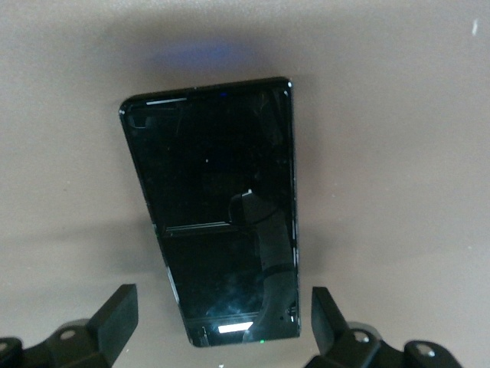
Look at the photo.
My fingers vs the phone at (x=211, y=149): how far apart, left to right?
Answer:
left 0.004 m
